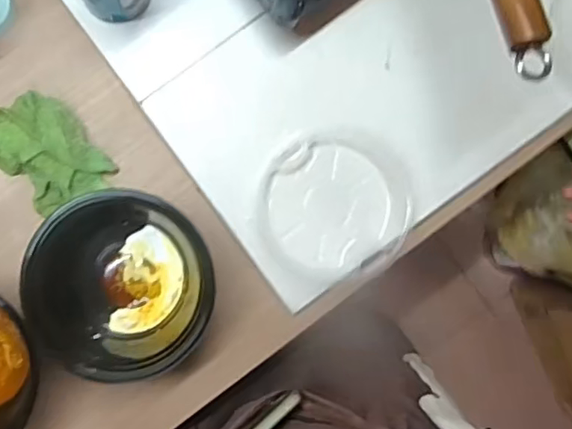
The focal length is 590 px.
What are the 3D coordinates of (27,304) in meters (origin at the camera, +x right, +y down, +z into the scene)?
(-0.225, 0.079, 0.486)

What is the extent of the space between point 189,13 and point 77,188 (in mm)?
212

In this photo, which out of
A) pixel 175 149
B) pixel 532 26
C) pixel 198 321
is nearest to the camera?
pixel 532 26

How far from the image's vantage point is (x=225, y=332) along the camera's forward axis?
608mm

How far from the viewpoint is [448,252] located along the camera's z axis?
1569 millimetres

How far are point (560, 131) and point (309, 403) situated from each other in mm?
381

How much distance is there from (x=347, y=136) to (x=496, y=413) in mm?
1252

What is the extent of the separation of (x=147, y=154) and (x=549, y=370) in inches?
48.55

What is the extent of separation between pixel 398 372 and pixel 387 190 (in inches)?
6.95

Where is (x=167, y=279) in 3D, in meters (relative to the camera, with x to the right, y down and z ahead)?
(-0.120, 0.065, 0.582)

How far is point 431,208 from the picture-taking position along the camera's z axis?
1.999 ft

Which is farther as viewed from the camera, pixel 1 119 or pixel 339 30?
pixel 339 30

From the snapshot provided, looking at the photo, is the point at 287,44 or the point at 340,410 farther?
the point at 287,44

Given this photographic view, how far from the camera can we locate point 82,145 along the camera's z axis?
545mm

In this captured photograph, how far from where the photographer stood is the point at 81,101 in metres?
0.580

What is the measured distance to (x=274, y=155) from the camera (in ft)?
1.918

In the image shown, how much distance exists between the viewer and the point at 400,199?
24.04 inches

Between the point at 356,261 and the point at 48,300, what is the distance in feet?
0.992

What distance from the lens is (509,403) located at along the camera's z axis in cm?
157.4

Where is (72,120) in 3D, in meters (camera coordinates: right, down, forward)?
(-0.210, -0.093, 0.555)

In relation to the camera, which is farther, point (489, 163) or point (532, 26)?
point (489, 163)

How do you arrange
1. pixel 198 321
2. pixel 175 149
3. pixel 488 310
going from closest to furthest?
pixel 198 321 < pixel 175 149 < pixel 488 310

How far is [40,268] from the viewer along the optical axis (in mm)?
503
